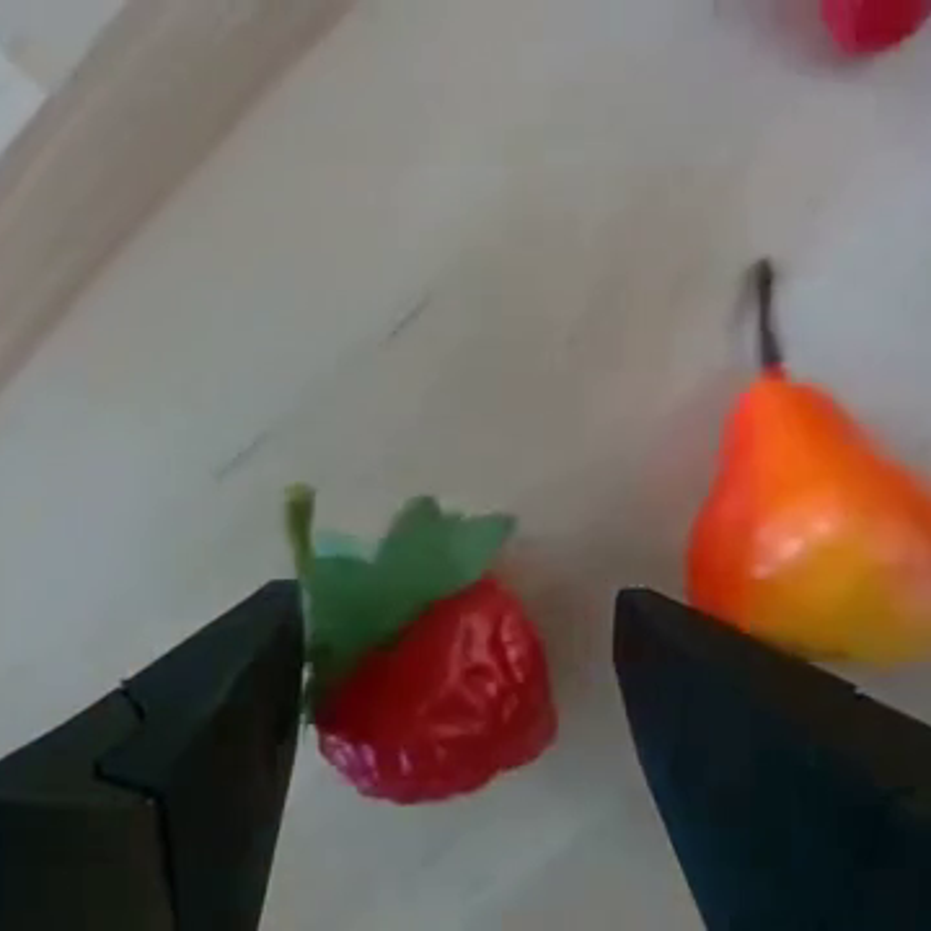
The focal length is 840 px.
in-plane offset from the gripper's centerline to the strawberry at (433, 709) = 0.4 cm left, then 0.5 cm down
sideways offset of the small orange pear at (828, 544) from fingertips = 3.7 cm right
the stem at (771, 353) lateral offset from jaws = 4.1 cm right
